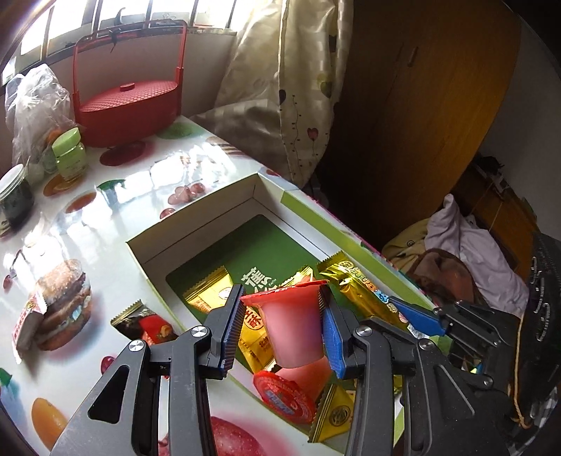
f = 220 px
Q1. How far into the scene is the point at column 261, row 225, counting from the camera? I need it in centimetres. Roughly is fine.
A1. From the lens, the point at column 261, row 225 is about 22 centimetres away.

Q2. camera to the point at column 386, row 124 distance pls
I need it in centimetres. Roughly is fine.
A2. The estimated depth of the point at column 386, row 124 from the camera is 66 centimetres.

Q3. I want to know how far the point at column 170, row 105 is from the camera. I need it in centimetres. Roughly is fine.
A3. The distance from the camera to the point at column 170, row 105 is 31 centimetres.

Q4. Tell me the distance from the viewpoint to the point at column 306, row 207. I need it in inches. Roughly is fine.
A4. The point at column 306, row 207 lies at roughly 8 inches from the camera.

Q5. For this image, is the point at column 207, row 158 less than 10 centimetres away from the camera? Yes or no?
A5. No.

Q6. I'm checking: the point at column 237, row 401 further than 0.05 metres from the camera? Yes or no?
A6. Yes.

